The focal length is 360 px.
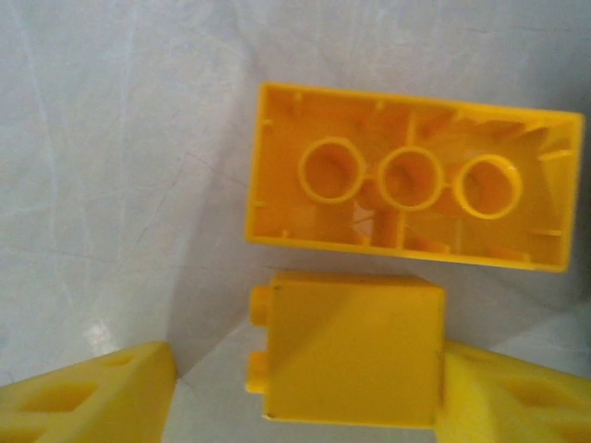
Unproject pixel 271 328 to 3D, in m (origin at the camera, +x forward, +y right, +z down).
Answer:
(0.079, -0.004, 0.023)

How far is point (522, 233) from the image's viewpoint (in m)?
0.07

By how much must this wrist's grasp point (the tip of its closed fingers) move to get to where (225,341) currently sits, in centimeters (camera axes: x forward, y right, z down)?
(0.1, -1.8, -0.4)

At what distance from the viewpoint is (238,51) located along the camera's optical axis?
3.65 inches

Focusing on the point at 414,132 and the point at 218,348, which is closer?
the point at 414,132

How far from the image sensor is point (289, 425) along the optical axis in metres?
0.10

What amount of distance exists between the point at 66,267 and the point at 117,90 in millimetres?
48

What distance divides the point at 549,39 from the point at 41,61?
13.1 cm

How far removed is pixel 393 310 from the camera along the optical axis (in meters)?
0.08

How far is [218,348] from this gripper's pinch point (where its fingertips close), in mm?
21

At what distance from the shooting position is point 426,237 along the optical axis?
0.265 ft

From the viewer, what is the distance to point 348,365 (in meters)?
0.08

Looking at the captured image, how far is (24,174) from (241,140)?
57 millimetres

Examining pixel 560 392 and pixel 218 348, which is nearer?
pixel 560 392

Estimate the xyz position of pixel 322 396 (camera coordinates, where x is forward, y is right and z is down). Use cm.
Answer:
(7.9, 0.7, 3.8)

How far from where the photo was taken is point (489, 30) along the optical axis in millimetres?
93

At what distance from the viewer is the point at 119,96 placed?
0.09 metres

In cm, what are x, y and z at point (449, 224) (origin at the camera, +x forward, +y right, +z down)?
(8.0, 3.5, 0.0)

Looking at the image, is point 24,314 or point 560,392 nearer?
point 560,392

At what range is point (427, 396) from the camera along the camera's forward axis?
78 mm

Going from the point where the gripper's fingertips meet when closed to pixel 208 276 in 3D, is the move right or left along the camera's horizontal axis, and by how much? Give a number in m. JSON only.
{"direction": "left", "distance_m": 0.023}

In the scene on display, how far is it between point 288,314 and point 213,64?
6.5cm

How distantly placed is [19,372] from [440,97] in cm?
13.1
